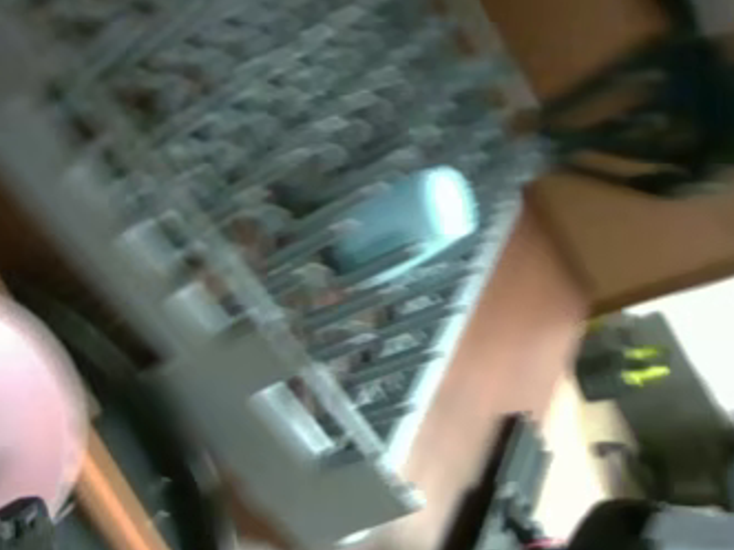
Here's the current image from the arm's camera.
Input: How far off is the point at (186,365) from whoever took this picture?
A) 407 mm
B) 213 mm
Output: A
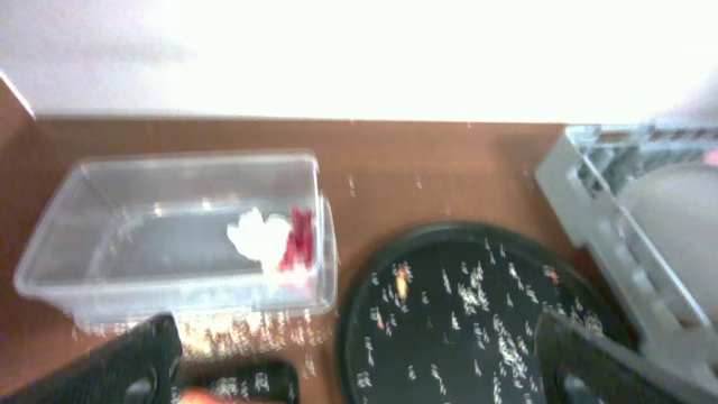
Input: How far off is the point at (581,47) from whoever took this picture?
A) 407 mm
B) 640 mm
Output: B
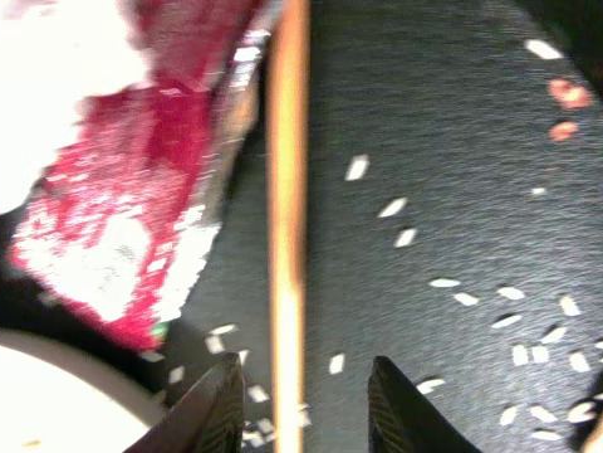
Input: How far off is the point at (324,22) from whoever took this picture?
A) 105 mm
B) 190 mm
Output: A
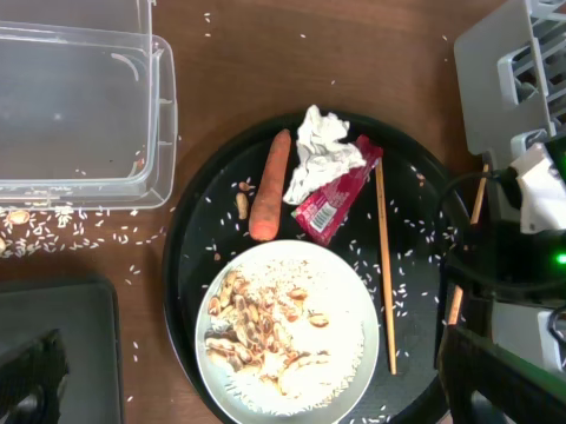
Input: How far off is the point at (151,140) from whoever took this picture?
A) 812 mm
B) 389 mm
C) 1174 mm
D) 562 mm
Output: B
